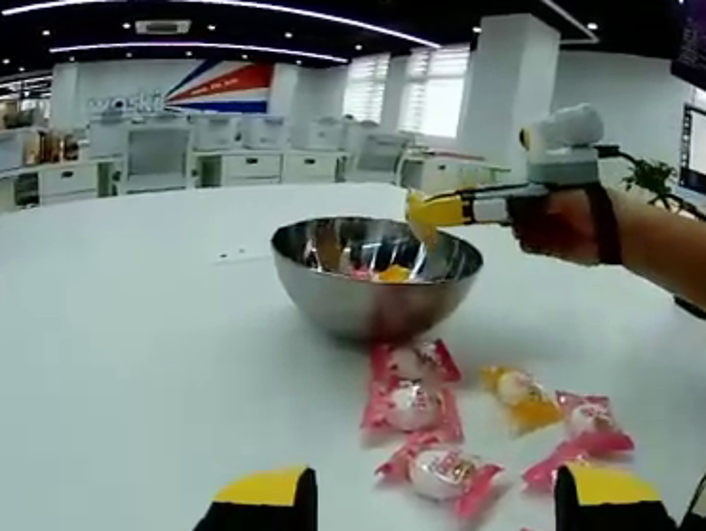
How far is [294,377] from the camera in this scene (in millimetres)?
319

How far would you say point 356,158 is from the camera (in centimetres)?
281.7

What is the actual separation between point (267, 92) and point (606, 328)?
7.13m

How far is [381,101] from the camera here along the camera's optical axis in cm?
599.6

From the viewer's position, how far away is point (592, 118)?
0.29 metres

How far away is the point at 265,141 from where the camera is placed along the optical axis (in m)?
2.47

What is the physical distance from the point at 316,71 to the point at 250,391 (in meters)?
7.13

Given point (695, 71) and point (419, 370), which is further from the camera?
point (695, 71)

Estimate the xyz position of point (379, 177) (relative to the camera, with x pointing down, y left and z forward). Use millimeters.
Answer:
(-652, -187, 2955)

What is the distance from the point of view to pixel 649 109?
3537 millimetres

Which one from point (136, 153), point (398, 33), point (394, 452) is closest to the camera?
point (394, 452)

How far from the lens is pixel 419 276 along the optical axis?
423 millimetres

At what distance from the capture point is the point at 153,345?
1.124 feet

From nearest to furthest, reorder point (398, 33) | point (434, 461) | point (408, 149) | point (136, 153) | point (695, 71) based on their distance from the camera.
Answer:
1. point (434, 461)
2. point (695, 71)
3. point (136, 153)
4. point (408, 149)
5. point (398, 33)

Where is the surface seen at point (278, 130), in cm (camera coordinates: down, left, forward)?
(-86.2, 50.5, 247.8)

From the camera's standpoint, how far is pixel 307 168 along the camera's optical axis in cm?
261.5

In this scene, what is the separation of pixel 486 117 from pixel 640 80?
207.4 cm

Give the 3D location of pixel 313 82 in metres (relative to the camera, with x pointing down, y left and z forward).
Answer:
(-3.181, 0.818, 6.560)

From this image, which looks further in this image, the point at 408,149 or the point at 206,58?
the point at 206,58

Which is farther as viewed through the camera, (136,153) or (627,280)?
(136,153)

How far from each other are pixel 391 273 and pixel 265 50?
7.11m

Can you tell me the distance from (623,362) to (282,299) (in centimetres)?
38.8

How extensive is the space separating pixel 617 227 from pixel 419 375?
221 millimetres
